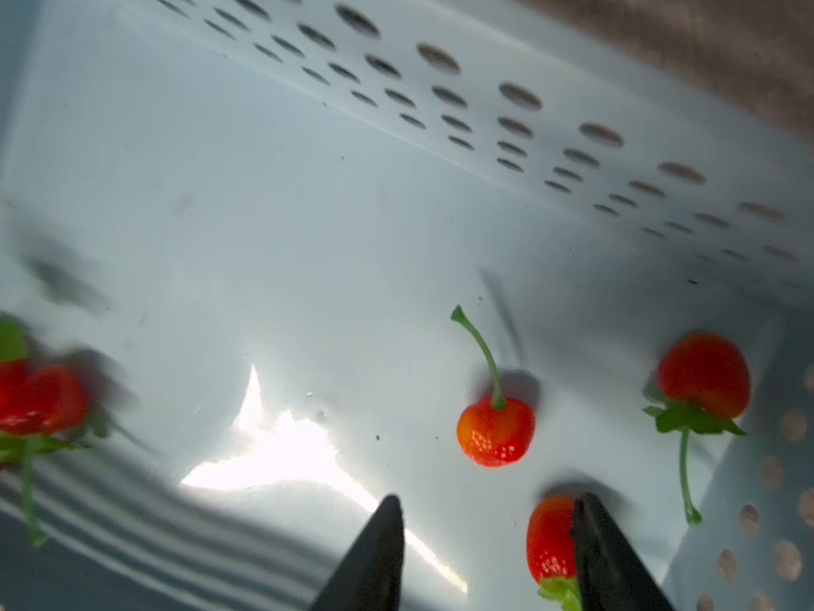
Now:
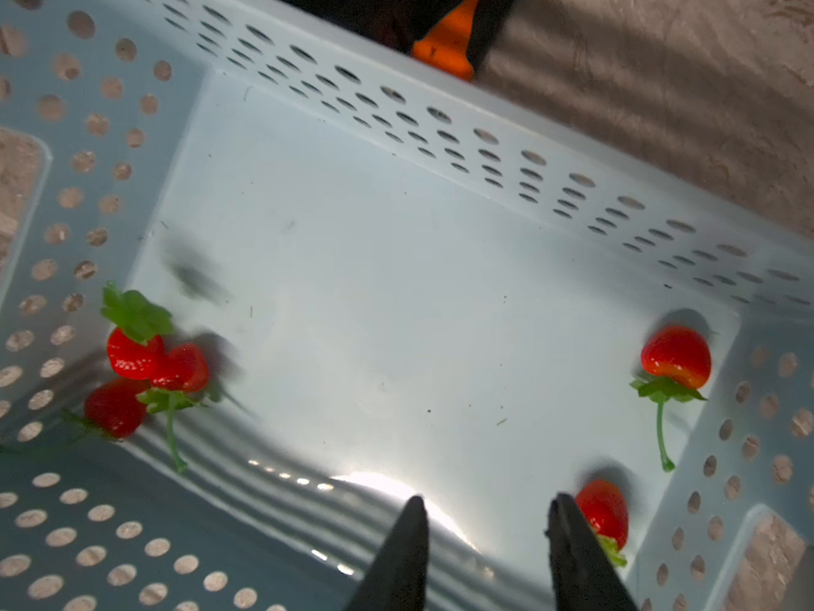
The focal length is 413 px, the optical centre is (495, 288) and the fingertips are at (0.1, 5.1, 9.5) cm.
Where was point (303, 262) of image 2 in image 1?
[206, 252]
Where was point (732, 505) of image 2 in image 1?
[787, 586]
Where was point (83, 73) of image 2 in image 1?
out of view
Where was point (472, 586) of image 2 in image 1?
out of view
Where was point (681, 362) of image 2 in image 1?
[711, 383]
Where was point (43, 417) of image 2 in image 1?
out of view
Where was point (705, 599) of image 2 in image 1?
out of view
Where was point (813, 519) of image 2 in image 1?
out of view
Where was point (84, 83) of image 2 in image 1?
out of view
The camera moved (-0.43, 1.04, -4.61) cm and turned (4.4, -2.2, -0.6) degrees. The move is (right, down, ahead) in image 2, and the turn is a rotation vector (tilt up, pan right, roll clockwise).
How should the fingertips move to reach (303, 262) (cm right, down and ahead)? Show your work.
Same point in image 1: (206, 252)
Lens distortion: small
Corrected for the turn = (206, 252) rotated by (-4.4, 2.2, 0.6) degrees = (230, 281)
Parallax in x = 230 - 303 = -73 px
Pixels from centre = 230 - 495 = -265 px
Depth = (focal length * move right - pixels from centre * move ahead) / parallax = (413 * (-0.43) - (-265) * (-4.61)) / (-73) = (-177.59 - 1221.65) / (-73) = -1399.24 / (-73) = 19.2 cm
Right of the camera = (x - centre x) * depth / focal length = (303 - 495) * 19.2 / 413 = -8.9 cm
Down from the camera = (y - centre y) * depth / focal length = (262 - 288) * 19.2 / 413 = -1.2 cm
From the fingertips = (right, down, depth) - fingertips = (-8.9, -1.2, 19.2) - (0.1, 5.1, 9.5) = (-9.0, -6.3, 9.7) cm
If I closed now, would that point be between the fingertips? no
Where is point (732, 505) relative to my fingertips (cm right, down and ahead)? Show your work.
Same point in image 1: (787, 586)
Lens distortion: small
Corrected for the turn = (787, 586) rotated by (-4.4, 2.2, 0.6) degrees = (828, 651)
Parallax in y = 651 - 505 = 146 px
Pixels from centre = 651 - 288 = 363 px
Depth = (focal length * move down - pixels from centre * move ahead) / parallax = (413 * 1.04 - 363 * (-4.61)) / 146 = (429.52 - (-1673.43)) / 146 = 2102.95 / 146 = 14.4 cm
Right of the camera ≈ 8.3 cm
Down from the camera ≈ 7.1 cm
From the fingertips = (right, down, depth) - fingertips = (8.3, 7.1, 14.4) - (0.1, 5.1, 9.5) = (8.2, 2.0, 4.9) cm
If I closed now, would that point be between the fingertips? no
